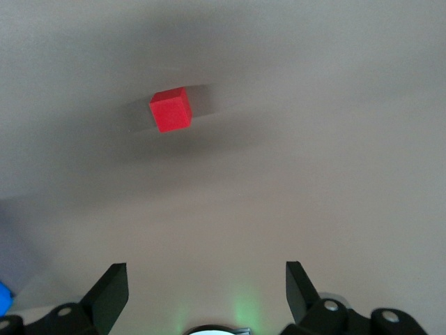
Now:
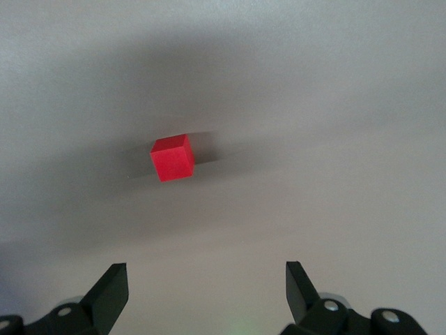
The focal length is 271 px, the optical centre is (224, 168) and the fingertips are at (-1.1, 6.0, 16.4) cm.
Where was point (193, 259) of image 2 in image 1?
[193, 216]
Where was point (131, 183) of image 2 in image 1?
[132, 137]
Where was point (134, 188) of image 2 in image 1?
[135, 141]
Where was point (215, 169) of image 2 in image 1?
[213, 121]
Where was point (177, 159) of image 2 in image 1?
[175, 109]
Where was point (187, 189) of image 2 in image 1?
[186, 142]
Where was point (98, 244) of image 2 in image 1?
[102, 202]
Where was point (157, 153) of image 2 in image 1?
[155, 103]
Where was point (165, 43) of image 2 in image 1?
out of view
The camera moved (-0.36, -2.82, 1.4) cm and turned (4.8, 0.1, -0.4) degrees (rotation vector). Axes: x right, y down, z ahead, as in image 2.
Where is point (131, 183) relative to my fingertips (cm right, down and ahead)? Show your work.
Match in image 1: (132, 137)
Lens distortion: small
Corrected for the turn = (132, 137) rotated by (-4.8, -0.1, 0.4) degrees = (132, 159)
Shift in y = 159 - 183 = -24 px
Pixels from centre = 159 - 168 = -9 px
Depth = (focal length * move down - pixels from centre * move ahead) / shift = (271 * (-2.82) - (-9) * 1.4) / (-24) = (-764.22 - (-12.6)) / (-24) = -751.62 / (-24) = 31.3 cm
Right of the camera = (x - centre x) * depth / focal length = (131 - 224) * 31.3 / 271 = -10.7 cm
Down from the camera = (y - centre y) * depth / focal length = (183 - 168) * 31.3 / 271 = 1.7 cm
Offset = (right, down, depth) - fingertips = (-10.7, 1.7, 31.3) - (-1.1, 6.0, 16.4) = (-9.6, -4.3, 14.9) cm
Would the fingertips close on that exact spot? no
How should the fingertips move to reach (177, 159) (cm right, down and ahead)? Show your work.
Match in image 1: (175, 109)
Lens distortion: small
Corrected for the turn = (175, 109) rotated by (-4.8, -0.1, 0.4) degrees = (176, 132)
Shift in y = 132 - 159 = -27 px
Pixels from centre = 132 - 168 = -36 px
Depth = (focal length * move down - pixels from centre * move ahead) / shift = (271 * (-2.82) - (-36) * 1.4) / (-27) = (-764.22 - (-50.4)) / (-27) = -713.82 / (-27) = 26.4 cm
Right of the camera = (x - centre x) * depth / focal length = (177 - 224) * 26.4 / 271 = -4.6 cm
Down from the camera = (y - centre y) * depth / focal length = (159 - 168) * 26.4 / 271 = -0.9 cm
Offset = (right, down, depth) - fingertips = (-4.6, -0.9, 26.4) - (-1.1, 6.0, 16.4) = (-3.5, -6.9, 10.0) cm
Would the fingertips close on that exact spot? no
